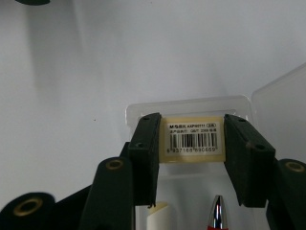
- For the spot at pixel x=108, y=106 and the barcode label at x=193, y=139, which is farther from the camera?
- The spot at pixel x=108, y=106
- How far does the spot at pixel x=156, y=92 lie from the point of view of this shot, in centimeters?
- Approx. 14.7 cm
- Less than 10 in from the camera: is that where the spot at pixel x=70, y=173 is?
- Yep
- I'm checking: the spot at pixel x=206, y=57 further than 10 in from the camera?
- Nope
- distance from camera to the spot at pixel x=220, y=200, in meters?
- Approx. 0.112 m
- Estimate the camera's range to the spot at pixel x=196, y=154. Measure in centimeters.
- Approx. 8.5 cm
